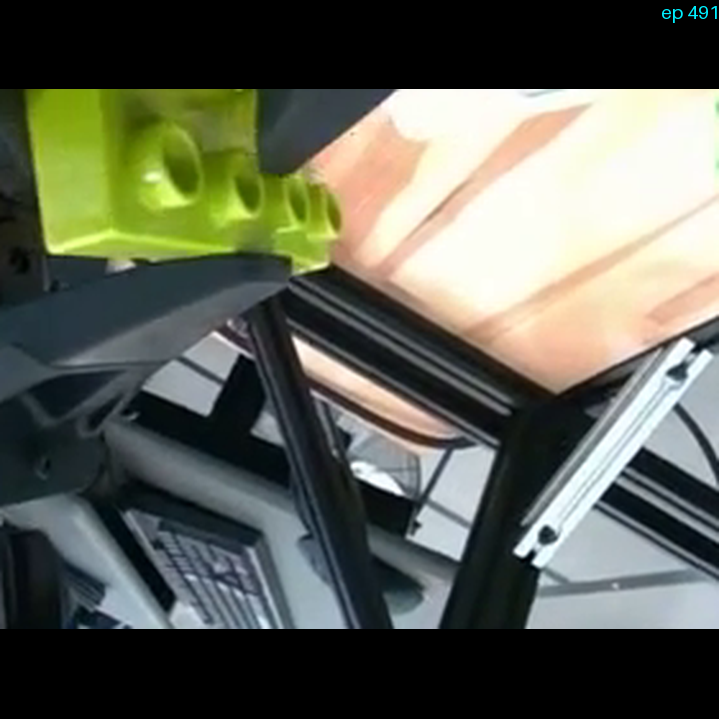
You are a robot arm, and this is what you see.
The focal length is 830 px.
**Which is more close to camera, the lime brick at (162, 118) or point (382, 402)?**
the lime brick at (162, 118)

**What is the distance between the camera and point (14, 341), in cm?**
11.9 centimetres

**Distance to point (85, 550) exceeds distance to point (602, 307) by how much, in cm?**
39.5 centimetres

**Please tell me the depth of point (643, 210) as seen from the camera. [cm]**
40.0 centimetres

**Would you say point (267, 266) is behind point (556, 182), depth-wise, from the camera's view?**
no

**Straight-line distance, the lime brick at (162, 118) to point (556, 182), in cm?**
33.3 centimetres

